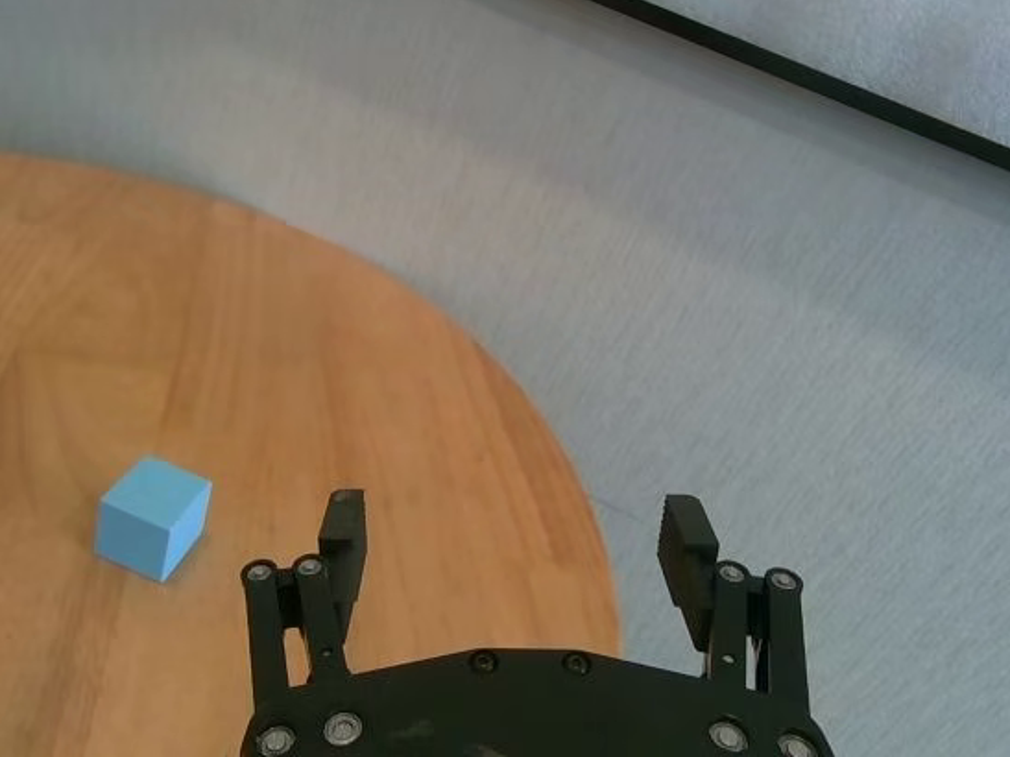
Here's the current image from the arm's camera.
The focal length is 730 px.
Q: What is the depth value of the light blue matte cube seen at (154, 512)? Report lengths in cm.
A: 27 cm
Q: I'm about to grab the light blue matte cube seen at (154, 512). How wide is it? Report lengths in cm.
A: 4 cm
